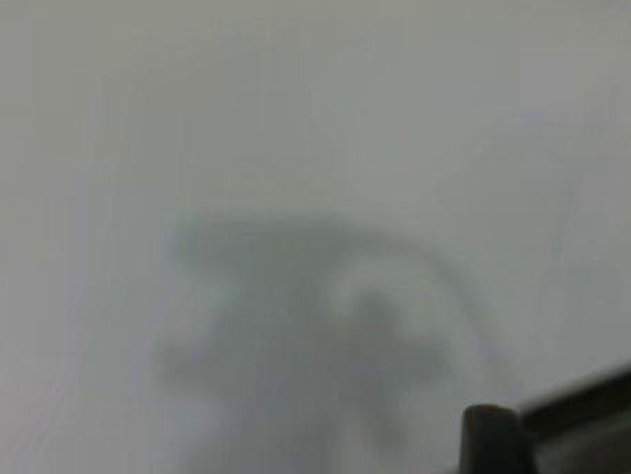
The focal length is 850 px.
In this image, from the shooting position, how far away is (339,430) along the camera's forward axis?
1.706 feet

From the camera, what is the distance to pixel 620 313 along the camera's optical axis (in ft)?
1.707

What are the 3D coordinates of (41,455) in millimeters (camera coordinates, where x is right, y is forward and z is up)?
(-164, 518, -132)

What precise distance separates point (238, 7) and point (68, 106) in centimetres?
11.5

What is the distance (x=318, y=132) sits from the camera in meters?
0.515

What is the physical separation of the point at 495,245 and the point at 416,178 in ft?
0.209

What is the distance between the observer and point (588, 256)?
0.519 m

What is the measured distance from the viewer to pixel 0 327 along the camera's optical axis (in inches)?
20.28

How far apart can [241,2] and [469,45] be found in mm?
138

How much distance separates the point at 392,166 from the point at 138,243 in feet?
0.524

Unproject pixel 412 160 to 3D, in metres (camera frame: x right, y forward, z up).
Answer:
(0.059, 0.516, 0.046)

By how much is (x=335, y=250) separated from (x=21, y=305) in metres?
0.189

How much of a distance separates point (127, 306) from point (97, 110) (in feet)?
0.384

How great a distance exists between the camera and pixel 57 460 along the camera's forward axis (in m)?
0.518

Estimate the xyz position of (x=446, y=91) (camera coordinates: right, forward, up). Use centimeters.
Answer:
(7.9, 51.5, 8.8)

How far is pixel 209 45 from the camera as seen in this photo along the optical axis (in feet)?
1.684

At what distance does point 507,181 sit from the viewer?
51.7cm

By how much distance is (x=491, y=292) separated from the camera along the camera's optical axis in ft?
1.702
